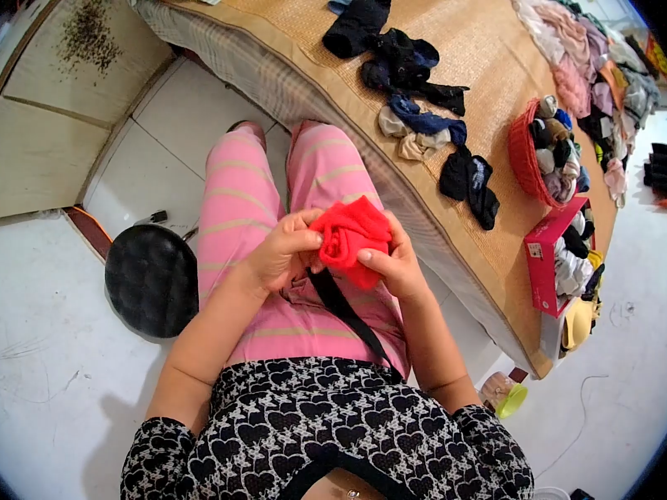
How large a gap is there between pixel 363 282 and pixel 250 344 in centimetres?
17.2

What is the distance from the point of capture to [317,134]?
404 mm

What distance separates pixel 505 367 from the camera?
4.127 feet

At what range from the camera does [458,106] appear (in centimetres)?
44.8

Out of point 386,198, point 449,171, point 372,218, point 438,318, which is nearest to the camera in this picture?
point 372,218

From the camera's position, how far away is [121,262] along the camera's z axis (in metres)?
0.507

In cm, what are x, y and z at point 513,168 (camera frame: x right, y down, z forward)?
(45.9, -20.3, 51.1)

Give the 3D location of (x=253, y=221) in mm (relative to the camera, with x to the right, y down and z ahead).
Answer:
(-120, -44, 375)

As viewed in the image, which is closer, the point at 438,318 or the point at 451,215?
the point at 438,318

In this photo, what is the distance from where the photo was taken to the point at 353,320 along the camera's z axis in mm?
365

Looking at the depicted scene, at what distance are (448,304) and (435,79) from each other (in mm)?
957

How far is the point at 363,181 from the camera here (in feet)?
1.363

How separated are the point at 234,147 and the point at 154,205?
0.610 meters

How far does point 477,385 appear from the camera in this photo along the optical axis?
122.9 centimetres

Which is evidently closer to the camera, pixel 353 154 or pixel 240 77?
pixel 353 154

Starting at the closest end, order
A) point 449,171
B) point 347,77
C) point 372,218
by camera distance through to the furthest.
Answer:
point 372,218, point 347,77, point 449,171

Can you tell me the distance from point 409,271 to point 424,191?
224mm

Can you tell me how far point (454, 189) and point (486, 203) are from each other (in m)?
0.088

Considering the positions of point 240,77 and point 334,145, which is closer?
point 334,145

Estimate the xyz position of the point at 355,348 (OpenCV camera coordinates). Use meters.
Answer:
(0.031, 0.131, 0.322)

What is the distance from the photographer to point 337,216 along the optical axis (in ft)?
0.909

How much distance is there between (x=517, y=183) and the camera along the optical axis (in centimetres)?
52.2

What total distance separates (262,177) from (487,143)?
1.633 ft
